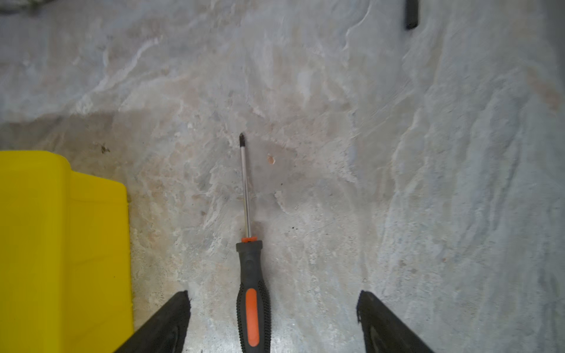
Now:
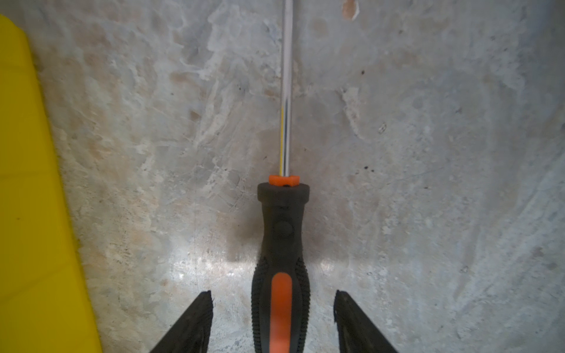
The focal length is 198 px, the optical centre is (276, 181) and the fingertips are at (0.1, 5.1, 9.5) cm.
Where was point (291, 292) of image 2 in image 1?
[256, 300]
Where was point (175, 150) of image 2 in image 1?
[193, 232]
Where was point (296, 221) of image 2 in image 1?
[256, 259]
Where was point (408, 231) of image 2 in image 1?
[324, 260]
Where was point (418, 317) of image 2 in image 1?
[347, 319]
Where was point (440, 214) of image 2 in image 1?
[339, 248]
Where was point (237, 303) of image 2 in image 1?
[230, 325]
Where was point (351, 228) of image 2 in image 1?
[292, 263]
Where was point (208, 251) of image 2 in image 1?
[211, 289]
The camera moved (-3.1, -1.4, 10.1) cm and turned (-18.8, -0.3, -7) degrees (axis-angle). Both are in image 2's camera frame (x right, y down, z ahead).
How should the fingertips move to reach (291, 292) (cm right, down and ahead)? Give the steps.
In image 1: (256, 300)
Lens distortion: small, but non-square pixels can throw off triangulation
Depth ≈ 9.1 cm
Right of the camera ≈ 0.7 cm
Down from the camera ≈ 4.8 cm
Offset = (right, down, depth) - fingertips = (0.7, 4.8, 9.1) - (0.1, 5.1, 9.5) = (0.6, -0.3, -0.4) cm
Between the fingers? yes
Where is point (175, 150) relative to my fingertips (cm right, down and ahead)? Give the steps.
In image 1: (193, 232)
Lens distortion: small
Corrected for the turn = (193, 232) rotated by (18.8, 0.3, 7) degrees = (194, 156)
Shift in x = 194 - 175 = 19 px
Pixels from centre = 194 - 276 = -82 px
Depth = (focal length * move right - pixels from centre * move ahead) / shift = (198 * (-3.1) - (-82) * 10.1) / 19 = (-613.8 - (-828.2)) / 19 = 214.4 / 19 = 11.3 cm
Right of the camera ≈ -5.8 cm
Down from the camera ≈ -1.6 cm
Offset = (right, down, depth) - fingertips = (-5.8, -1.6, 11.3) - (0.1, 5.1, 9.5) = (-5.9, -6.7, 1.8) cm
Between the fingers? no
